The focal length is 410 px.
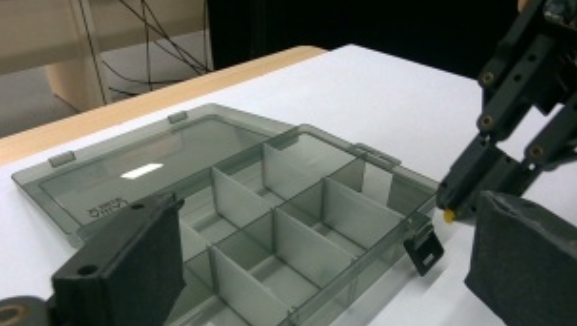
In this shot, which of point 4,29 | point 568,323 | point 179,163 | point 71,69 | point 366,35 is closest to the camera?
point 568,323

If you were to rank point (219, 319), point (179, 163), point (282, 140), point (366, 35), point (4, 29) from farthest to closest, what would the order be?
1. point (4, 29)
2. point (366, 35)
3. point (179, 163)
4. point (282, 140)
5. point (219, 319)

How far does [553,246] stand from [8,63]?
1676mm

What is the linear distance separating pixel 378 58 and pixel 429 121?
0.666 feet

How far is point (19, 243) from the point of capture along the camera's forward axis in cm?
28.4

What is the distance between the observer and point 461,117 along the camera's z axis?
0.47 m

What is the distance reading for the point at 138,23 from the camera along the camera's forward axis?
1.62m

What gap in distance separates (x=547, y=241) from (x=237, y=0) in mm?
1532

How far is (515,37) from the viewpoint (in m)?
0.20

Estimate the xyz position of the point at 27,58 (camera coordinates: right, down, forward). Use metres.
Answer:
(-0.880, -0.352, 1.422)

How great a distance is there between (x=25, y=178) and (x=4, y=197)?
0.03m

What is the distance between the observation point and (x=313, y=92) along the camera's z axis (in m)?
0.52

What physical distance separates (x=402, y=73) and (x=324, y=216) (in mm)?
347

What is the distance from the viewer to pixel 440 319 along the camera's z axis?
23.8 centimetres

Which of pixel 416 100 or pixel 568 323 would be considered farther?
pixel 416 100

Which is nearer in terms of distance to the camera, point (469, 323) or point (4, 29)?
point (469, 323)

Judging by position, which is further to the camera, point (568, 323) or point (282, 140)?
point (282, 140)

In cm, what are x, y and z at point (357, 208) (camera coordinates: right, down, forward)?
(4.6, 3.0, 27.3)

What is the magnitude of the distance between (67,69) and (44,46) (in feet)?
1.16

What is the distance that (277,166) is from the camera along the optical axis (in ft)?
1.05

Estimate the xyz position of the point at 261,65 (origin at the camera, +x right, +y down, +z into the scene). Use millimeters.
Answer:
(-40, -146, 634)

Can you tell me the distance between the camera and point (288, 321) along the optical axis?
0.18 meters

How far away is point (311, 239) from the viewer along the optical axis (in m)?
0.24
